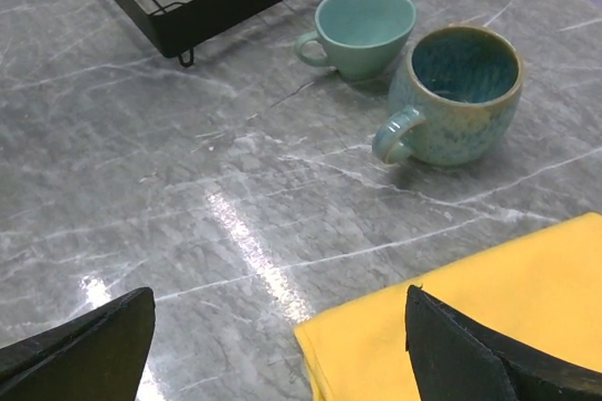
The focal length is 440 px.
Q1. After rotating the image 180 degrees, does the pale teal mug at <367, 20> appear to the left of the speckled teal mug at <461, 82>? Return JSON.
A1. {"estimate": "no"}

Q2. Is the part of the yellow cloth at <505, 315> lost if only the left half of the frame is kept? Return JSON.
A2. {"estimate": "yes"}

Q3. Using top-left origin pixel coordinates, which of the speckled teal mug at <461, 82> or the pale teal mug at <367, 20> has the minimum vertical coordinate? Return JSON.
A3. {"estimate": "the pale teal mug"}

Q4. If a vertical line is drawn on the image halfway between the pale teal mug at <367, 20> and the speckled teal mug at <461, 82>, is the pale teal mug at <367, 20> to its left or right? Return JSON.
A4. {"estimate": "left"}

